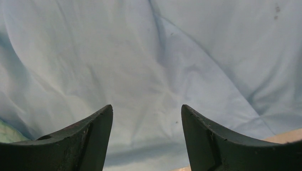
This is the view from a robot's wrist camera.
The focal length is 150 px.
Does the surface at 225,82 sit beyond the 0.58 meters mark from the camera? No.
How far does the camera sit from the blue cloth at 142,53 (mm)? Approx. 257 millimeters.
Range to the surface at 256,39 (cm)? Approx. 22.8 centimeters.
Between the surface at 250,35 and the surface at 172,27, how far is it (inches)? Approx. 4.6 inches.
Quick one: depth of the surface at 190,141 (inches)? Approx. 4.5 inches.
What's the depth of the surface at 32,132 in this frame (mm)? Approx. 346 millimeters.
